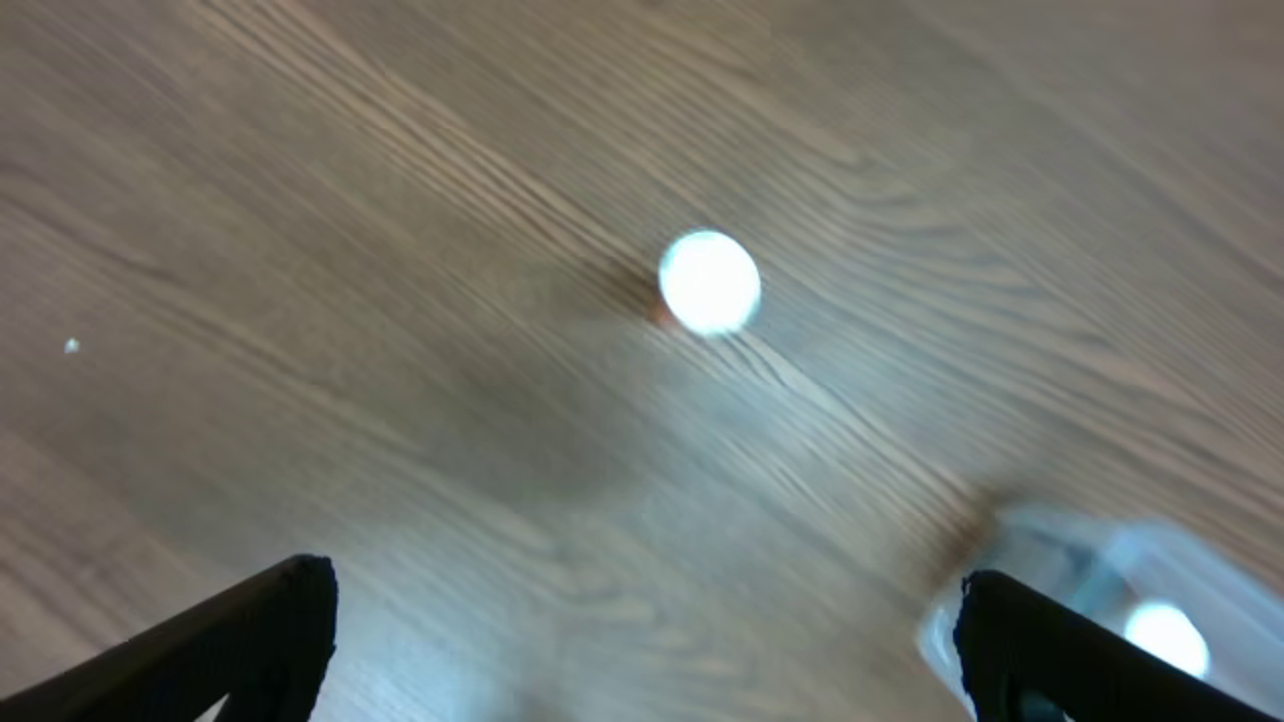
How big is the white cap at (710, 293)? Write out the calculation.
Physical span ≈ 3.7 cm
Edge pixels: (710, 231), (710, 333)
Apparent span = 333 − 231 = 102 px
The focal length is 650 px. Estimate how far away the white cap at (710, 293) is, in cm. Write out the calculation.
Depth = focal length × physical span / apparent span = 650 × 3.7 / 102 = 23.6 cm
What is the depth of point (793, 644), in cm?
37.3
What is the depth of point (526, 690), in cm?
36.6
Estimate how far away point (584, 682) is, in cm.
36.8
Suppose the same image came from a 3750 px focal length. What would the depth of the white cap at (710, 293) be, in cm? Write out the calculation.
Depth = focal length × physical span / apparent span = 3750 × 3.7 / 102 = 136.0 cm
